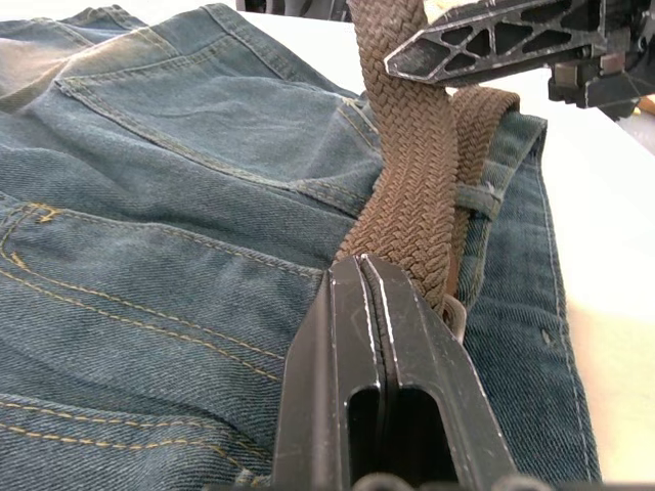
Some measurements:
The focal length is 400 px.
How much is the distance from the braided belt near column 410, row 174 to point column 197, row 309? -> About 8.3 centimetres.
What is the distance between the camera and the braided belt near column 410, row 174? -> About 13.3 centimetres.
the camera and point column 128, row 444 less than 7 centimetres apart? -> No.
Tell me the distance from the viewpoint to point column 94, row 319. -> About 12.5 centimetres.
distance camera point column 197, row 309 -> About 13.0 centimetres.
